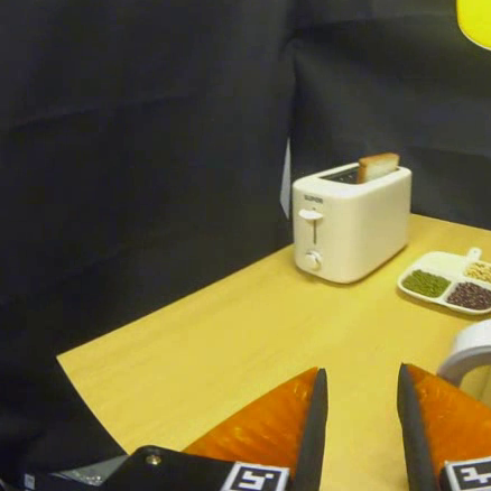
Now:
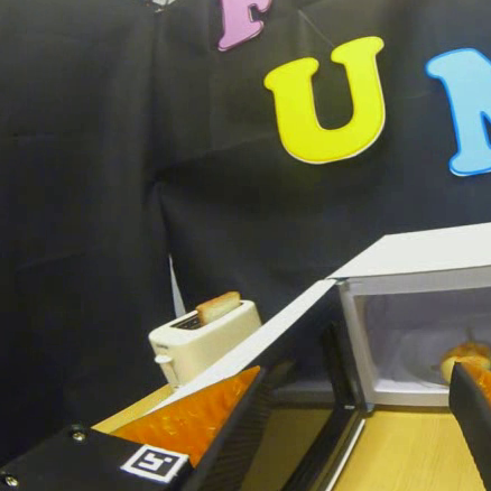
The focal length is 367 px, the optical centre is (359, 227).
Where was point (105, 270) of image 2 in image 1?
[221, 120]
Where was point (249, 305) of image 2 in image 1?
[406, 171]
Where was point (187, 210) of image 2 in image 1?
[327, 73]
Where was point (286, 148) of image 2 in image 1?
[462, 29]
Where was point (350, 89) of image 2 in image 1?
out of view
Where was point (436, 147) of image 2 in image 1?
out of view
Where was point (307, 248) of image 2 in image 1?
[456, 131]
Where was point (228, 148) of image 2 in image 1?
[391, 17]
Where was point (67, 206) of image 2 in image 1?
[195, 45]
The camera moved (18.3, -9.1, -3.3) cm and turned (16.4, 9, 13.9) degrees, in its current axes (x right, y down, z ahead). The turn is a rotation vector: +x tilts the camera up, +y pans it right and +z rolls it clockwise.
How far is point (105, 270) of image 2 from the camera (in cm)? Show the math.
In image 1: (221, 120)
Lens distortion: too large to triangulate
Depth: about 77.1 cm
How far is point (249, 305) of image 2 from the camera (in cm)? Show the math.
In image 1: (406, 171)
Lens distortion: too large to triangulate
Depth: about 64.3 cm
